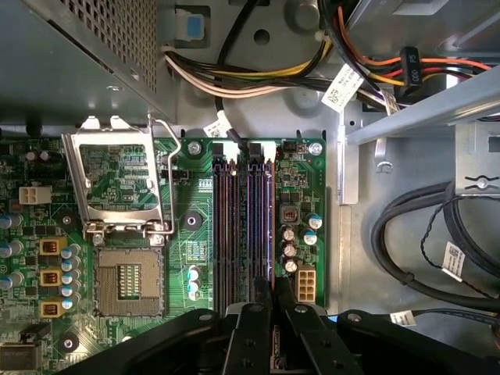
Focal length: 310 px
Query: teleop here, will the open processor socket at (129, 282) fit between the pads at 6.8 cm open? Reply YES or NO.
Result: YES.
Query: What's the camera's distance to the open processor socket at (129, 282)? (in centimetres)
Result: 18.6 cm.
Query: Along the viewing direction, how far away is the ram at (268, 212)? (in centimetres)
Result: 17.2 cm.
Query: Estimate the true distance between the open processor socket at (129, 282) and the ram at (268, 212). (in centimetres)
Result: 9.5 cm.
